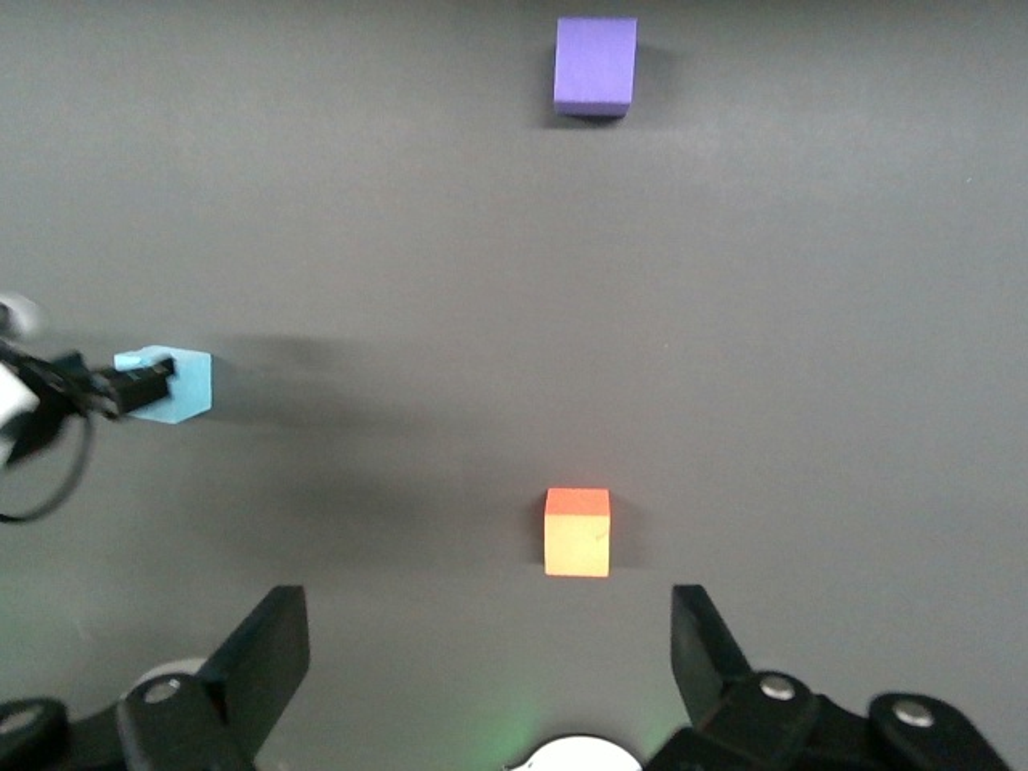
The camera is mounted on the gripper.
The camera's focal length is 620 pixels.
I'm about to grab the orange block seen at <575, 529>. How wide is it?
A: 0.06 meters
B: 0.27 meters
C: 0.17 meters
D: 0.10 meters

A

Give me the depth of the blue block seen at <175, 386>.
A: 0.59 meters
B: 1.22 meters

A

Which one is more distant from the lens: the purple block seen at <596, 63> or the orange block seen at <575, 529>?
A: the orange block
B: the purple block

A

